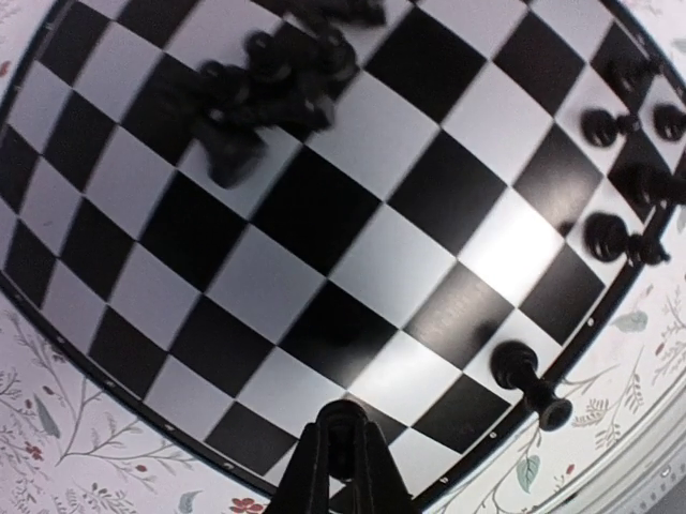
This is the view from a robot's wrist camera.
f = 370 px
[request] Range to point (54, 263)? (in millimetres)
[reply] 124 mm
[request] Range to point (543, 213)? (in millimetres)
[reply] 117 mm
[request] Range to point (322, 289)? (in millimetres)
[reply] 123 mm
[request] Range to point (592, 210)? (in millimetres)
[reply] 116 mm
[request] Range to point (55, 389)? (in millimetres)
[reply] 156 mm
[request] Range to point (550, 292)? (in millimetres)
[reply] 123 mm
